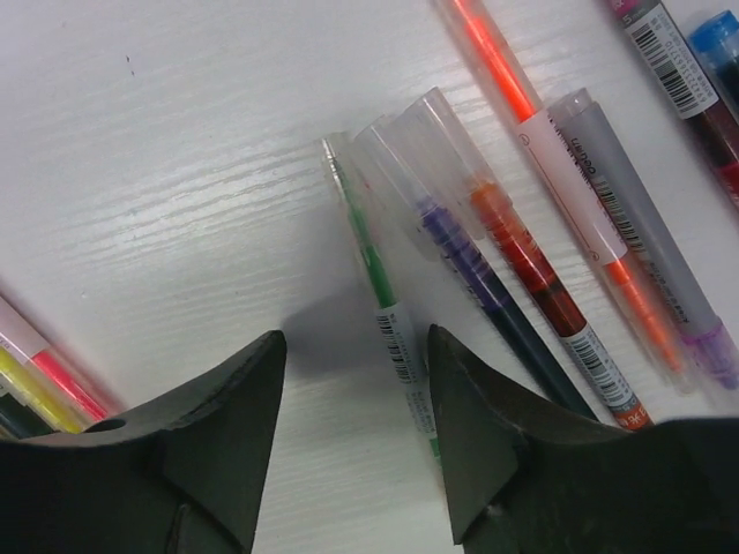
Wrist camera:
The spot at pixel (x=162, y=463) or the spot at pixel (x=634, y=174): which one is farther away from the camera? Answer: The spot at pixel (x=634, y=174)
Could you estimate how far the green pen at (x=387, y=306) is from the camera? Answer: 14.2 cm
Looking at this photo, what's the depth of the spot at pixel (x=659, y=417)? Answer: 15.1 cm
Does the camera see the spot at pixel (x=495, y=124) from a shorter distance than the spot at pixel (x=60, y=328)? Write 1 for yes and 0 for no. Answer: 1
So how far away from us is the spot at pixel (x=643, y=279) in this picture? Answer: 13.4 cm
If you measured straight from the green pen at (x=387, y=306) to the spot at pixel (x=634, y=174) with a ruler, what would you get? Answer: 7.9 cm
